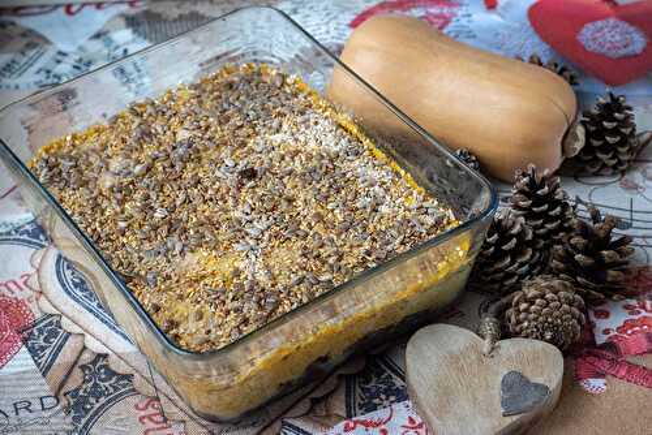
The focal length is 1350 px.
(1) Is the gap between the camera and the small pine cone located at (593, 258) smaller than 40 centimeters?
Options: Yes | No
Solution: No
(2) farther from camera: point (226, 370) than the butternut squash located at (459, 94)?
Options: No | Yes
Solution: No
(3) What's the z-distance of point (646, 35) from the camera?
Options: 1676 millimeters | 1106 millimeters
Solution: 1106 millimeters
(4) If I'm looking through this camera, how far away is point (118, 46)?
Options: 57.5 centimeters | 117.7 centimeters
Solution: 117.7 centimeters
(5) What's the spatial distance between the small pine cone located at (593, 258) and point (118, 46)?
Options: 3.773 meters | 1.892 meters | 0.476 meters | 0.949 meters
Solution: 0.476 meters
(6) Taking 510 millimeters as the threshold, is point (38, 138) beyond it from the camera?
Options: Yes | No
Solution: Yes
